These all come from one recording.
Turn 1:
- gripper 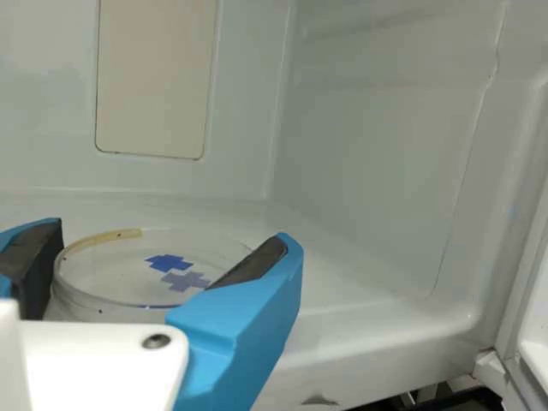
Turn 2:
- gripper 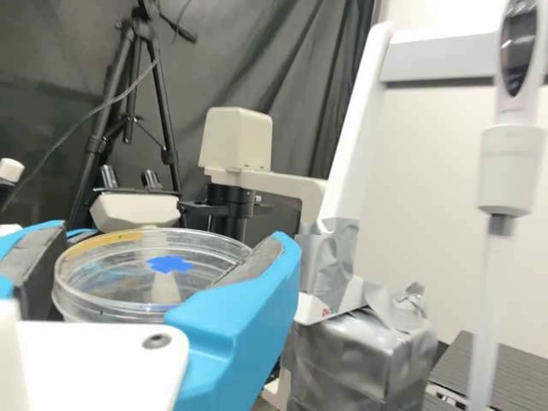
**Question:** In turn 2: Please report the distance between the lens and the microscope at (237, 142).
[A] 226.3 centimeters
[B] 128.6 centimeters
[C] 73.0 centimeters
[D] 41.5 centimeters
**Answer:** [D]

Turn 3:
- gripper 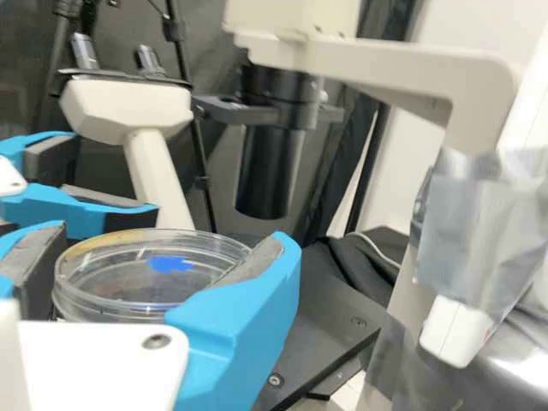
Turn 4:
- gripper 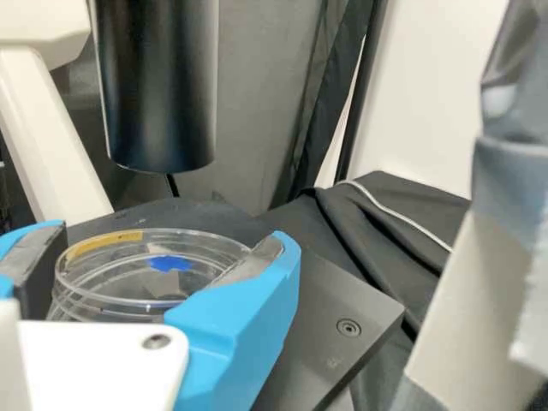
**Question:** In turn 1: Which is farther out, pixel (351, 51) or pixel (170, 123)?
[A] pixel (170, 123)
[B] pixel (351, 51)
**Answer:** [A]

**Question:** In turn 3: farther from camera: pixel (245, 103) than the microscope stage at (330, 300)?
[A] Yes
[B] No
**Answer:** [B]

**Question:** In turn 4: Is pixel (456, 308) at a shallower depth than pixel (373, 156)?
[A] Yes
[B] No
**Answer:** [A]

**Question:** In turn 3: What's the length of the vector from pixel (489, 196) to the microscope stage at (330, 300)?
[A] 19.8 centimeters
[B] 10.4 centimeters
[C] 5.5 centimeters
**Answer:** [A]

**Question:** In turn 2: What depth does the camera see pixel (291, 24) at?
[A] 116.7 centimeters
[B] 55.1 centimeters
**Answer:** [A]

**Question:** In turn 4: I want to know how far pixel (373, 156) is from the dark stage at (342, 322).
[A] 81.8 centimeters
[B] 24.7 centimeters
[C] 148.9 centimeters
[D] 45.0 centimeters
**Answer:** [A]

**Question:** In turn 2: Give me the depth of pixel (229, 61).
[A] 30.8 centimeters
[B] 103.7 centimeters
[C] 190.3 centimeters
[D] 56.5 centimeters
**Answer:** [B]

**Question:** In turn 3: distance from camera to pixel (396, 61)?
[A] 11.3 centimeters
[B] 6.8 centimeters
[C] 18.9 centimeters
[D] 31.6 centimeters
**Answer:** [C]

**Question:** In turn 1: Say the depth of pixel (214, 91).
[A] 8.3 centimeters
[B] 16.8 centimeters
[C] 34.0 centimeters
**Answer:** [C]

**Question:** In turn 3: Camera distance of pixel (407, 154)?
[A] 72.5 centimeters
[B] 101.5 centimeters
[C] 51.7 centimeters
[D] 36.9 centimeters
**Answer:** [B]

